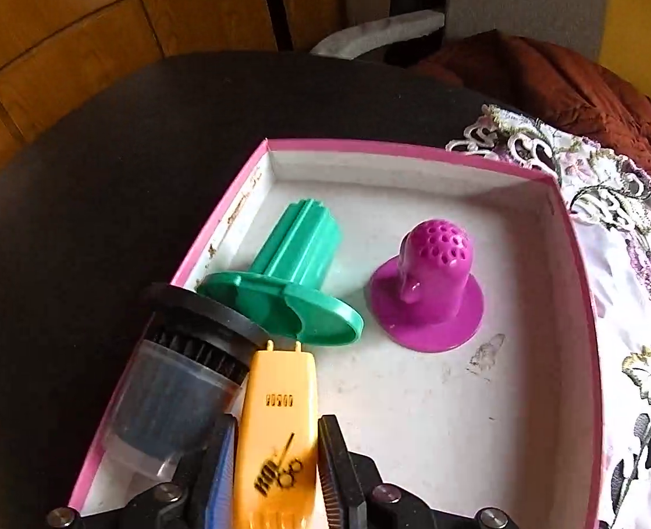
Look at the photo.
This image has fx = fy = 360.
Q: Is the distance from the camera to the spot at (182,107) smaller than the distance from the camera to the purple perforated cap?
A: No.
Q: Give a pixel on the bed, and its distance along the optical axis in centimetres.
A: I don't see any bed in this image.
